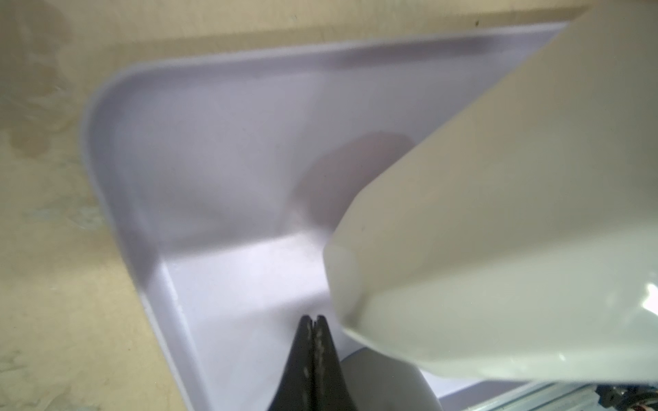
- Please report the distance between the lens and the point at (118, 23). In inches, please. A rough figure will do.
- 4 in.
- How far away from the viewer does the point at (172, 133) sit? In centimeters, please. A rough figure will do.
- 10 cm.
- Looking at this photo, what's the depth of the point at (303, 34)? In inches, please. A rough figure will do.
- 4 in.
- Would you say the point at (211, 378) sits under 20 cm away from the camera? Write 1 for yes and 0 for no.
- 1
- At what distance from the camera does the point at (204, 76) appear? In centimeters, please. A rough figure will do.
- 10 cm.
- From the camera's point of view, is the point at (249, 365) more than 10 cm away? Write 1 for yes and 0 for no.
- 1
